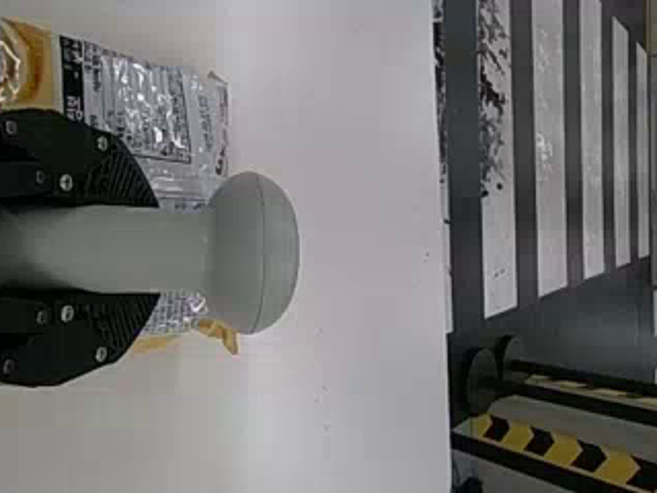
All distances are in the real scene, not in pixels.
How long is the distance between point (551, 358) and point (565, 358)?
0.287 metres

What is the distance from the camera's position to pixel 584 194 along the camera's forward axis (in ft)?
11.578

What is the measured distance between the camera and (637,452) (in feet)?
6.353

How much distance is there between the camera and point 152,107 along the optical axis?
0.233 meters

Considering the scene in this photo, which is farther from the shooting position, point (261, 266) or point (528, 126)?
point (528, 126)

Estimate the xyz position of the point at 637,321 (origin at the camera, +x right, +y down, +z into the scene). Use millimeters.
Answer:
(3244, 792, 4916)

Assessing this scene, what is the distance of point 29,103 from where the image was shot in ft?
0.618

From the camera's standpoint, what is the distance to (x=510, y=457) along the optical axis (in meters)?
1.343

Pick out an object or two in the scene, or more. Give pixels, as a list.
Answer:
- scanner [251, 253]

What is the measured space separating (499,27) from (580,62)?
139.6 centimetres

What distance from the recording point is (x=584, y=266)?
11.618ft

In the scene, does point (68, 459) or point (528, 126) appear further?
point (528, 126)

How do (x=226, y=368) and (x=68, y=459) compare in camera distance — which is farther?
(x=226, y=368)

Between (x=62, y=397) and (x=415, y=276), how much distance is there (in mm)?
366

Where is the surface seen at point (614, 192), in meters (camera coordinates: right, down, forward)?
(2.575, -0.492, 4.192)

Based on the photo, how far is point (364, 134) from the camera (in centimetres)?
44.2

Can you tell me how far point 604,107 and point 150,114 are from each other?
4587 mm

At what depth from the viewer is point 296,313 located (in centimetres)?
37.7
